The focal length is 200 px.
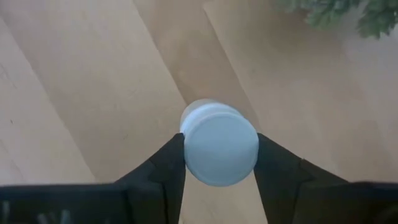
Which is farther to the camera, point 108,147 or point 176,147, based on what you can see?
point 108,147

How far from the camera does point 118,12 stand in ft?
0.50

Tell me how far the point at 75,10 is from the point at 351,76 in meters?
0.23

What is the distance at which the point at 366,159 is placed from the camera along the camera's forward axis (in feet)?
0.56

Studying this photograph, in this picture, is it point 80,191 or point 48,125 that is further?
point 48,125

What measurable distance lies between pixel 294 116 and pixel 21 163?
0.22m

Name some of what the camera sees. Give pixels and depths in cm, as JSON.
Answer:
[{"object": "pill bottle", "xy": [219, 148], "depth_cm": 8.7}]

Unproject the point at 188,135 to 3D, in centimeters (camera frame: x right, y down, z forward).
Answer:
(-0.5, 1.1, 8.8)

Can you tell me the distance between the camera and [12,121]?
149 mm

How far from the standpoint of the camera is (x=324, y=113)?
0.17m

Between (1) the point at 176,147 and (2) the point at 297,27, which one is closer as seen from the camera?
(1) the point at 176,147

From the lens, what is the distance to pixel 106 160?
0.15 meters

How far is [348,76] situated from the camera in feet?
0.55

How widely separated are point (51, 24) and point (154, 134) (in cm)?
11.3

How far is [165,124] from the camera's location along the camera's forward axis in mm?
158

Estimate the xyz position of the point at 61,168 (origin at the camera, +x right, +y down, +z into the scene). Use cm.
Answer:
(-10.6, 4.4, 15.3)

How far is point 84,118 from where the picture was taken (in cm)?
15.3

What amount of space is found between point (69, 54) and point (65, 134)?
61mm
